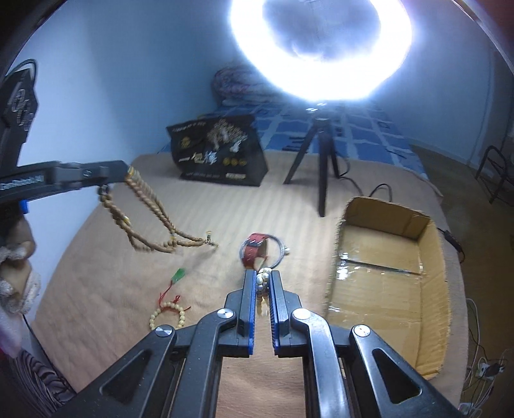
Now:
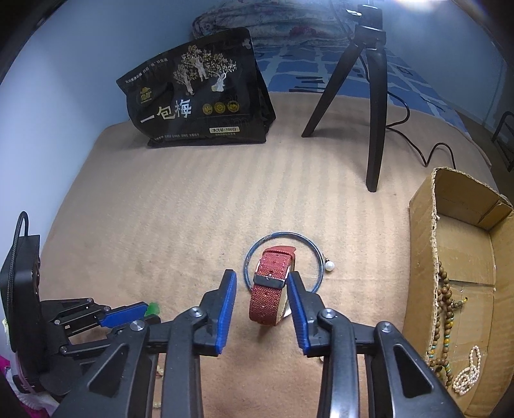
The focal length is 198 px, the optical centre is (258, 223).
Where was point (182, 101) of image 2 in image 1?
[210, 153]
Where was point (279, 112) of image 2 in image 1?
[272, 166]
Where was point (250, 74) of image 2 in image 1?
[254, 144]
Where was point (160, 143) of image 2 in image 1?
[189, 177]
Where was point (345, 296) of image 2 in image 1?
[295, 266]
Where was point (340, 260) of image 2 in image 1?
[293, 249]
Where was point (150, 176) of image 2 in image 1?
[183, 198]
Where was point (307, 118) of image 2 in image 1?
[287, 172]
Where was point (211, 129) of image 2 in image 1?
[227, 174]
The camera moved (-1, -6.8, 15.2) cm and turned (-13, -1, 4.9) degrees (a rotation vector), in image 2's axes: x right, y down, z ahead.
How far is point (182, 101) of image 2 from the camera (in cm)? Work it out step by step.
Match in image 1: (210, 153)
Lens distortion: too large to triangulate
Depth by eye ≈ 23.4 cm
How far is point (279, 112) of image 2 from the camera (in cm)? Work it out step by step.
Match in image 1: (272, 166)
Lens distortion: too large to triangulate
Depth by eye ≈ 28.7 cm
